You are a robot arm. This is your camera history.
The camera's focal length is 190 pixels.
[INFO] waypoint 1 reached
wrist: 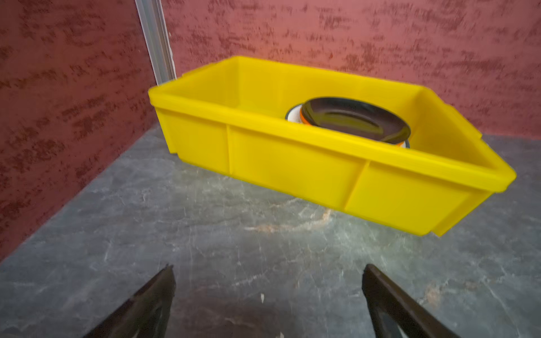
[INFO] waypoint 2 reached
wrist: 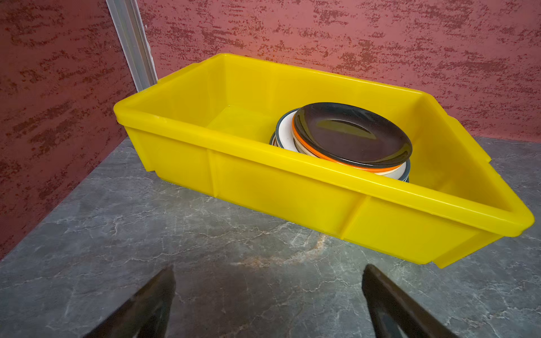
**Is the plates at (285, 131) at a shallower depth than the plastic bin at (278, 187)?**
no

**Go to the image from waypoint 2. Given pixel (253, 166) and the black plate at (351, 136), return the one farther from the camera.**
The black plate at (351, 136), by depth.

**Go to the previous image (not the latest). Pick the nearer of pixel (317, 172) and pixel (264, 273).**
Should be pixel (264, 273).

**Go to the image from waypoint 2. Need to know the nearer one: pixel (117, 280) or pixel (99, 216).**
Looks like pixel (117, 280).

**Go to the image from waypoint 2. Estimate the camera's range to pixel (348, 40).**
Somewhere near 13.9 inches.

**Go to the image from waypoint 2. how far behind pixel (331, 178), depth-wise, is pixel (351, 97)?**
Looks like 6.9 inches.

